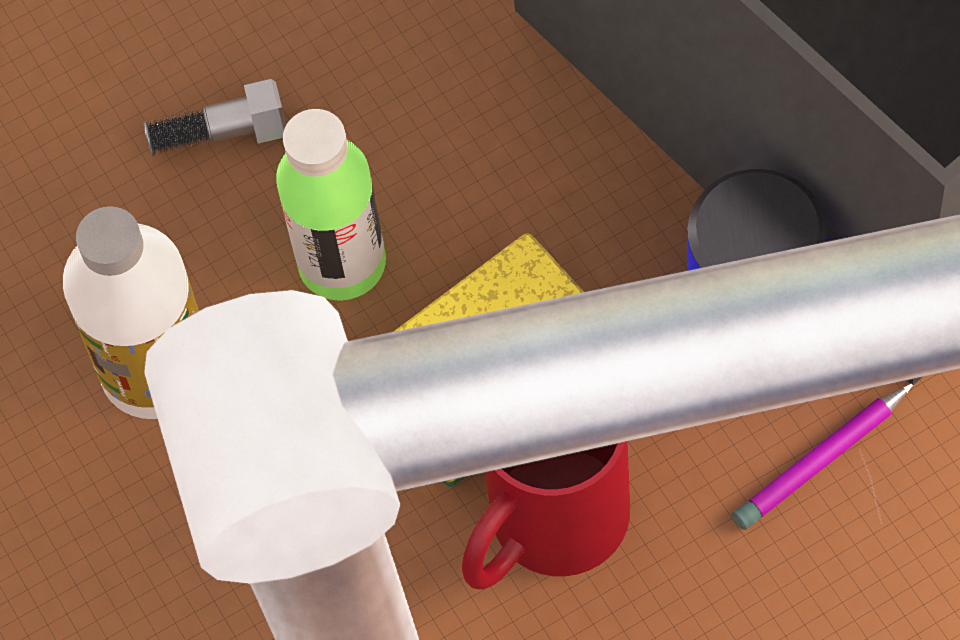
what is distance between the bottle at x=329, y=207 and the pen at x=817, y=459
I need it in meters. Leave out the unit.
0.27
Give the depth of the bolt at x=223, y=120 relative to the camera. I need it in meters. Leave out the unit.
1.66
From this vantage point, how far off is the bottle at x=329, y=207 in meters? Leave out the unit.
1.55
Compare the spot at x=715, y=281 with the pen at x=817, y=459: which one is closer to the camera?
spot at x=715, y=281
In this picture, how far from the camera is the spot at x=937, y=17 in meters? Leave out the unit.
1.69
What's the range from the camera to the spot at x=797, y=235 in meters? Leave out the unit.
1.51
